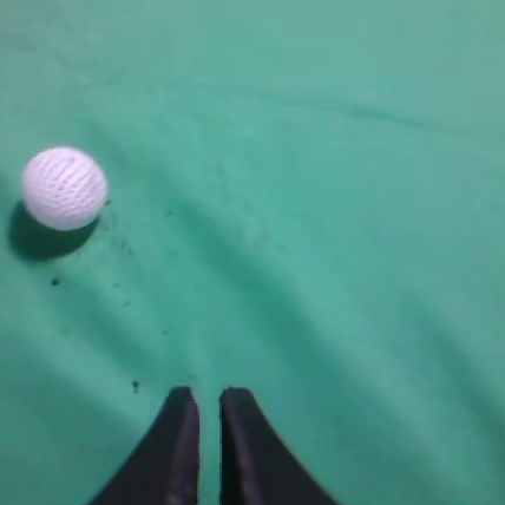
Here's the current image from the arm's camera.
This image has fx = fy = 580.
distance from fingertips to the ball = 173 mm
